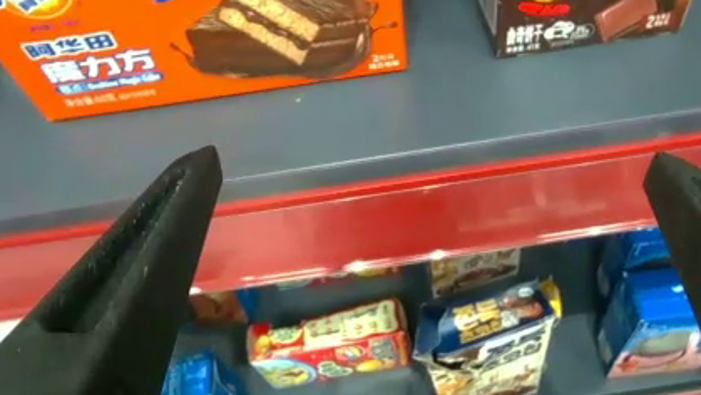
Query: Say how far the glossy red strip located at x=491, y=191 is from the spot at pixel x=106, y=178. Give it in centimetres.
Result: 16.2 centimetres
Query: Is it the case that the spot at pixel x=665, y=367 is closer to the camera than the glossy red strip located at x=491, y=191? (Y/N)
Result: N
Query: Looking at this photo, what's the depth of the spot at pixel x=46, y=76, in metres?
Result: 0.245 metres
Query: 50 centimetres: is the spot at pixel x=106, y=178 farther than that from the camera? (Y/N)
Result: N
